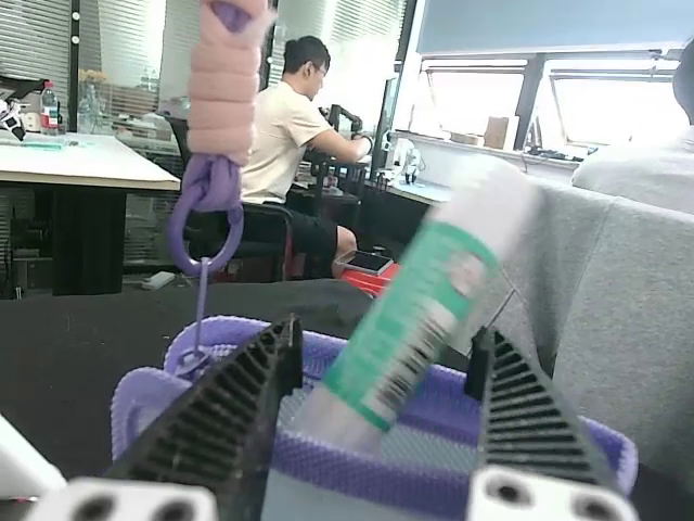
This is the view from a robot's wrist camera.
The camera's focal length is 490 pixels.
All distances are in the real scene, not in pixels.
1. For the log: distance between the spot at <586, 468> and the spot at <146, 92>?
approx. 306 cm
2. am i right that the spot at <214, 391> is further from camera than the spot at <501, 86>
no
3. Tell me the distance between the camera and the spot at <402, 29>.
approx. 336 cm
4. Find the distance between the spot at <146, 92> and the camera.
approx. 277 cm
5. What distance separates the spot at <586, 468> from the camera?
approx. 8 cm
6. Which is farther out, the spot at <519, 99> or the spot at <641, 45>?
the spot at <519, 99>
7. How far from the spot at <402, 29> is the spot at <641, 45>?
approx. 156 cm
